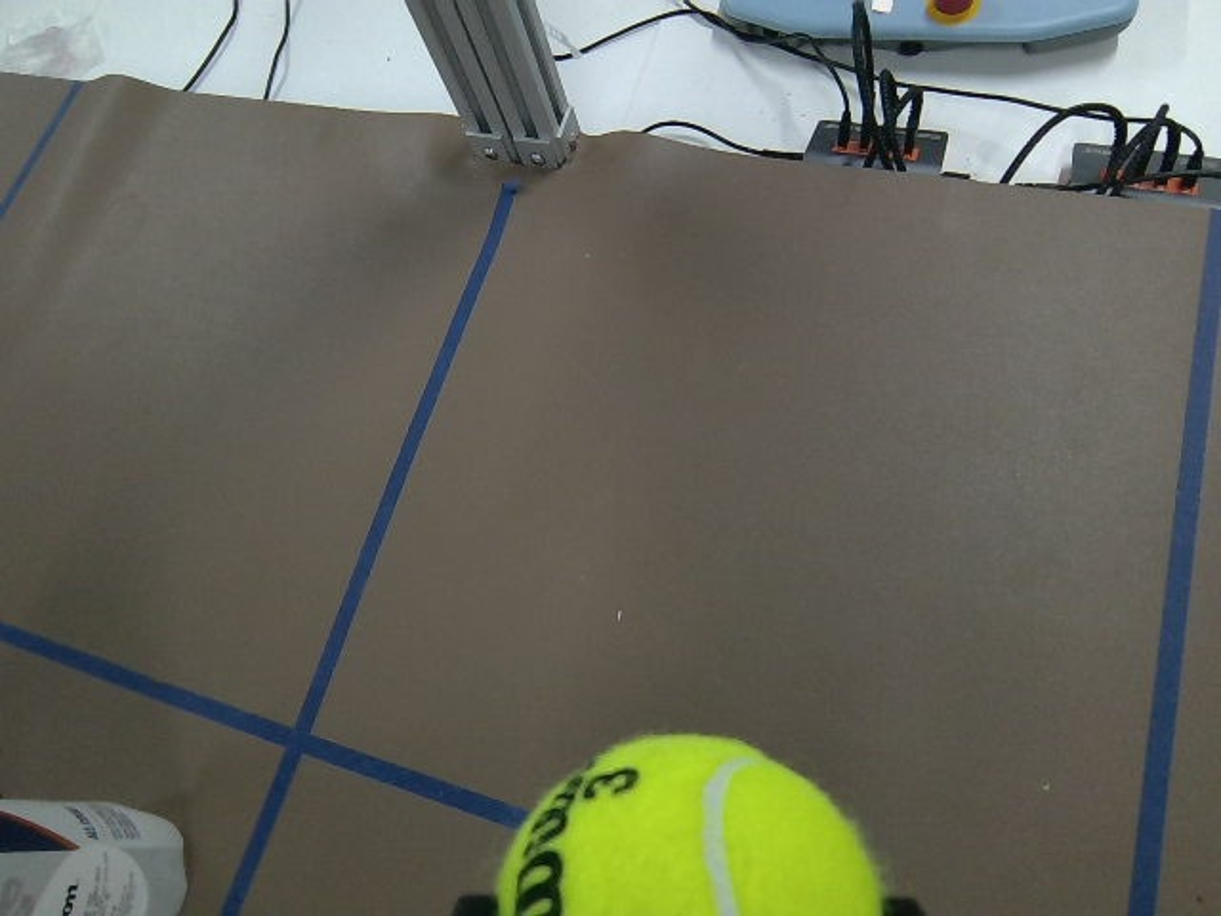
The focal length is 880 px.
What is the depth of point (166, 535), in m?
0.524
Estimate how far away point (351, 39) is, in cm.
81.1
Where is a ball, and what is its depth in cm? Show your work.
Location: (680, 825)
Edge pixels: (523, 825), (851, 825)
Span in pixels = 851 − 523 = 328 px
True span ≈ 5.3 cm
Depth = focal length × true span / span in pixels = 880 × 5.3 / 328 = 14.2 cm
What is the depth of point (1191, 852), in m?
0.367
